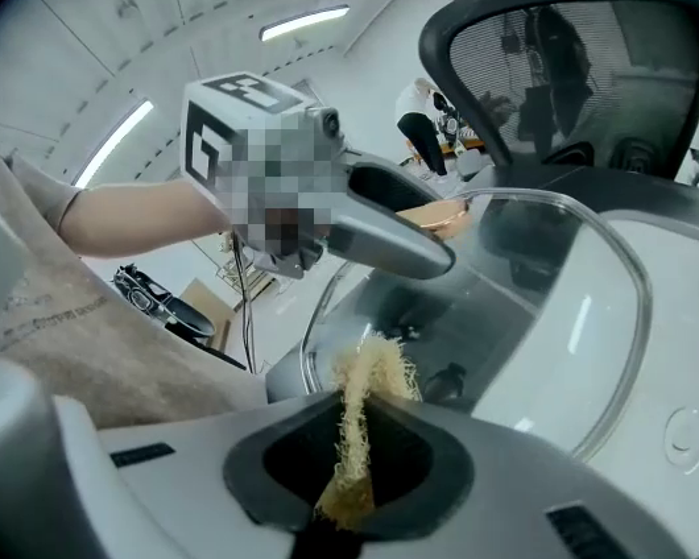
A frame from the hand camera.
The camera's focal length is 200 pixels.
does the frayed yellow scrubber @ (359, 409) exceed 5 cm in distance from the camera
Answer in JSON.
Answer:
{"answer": true}
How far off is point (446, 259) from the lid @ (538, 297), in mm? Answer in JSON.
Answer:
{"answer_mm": 80}
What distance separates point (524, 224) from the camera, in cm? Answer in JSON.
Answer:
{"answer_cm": 15.6}
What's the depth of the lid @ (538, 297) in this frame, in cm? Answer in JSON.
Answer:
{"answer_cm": 10.6}
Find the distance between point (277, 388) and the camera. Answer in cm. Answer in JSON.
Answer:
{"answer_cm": 21.8}
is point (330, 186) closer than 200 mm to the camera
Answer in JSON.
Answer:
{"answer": true}
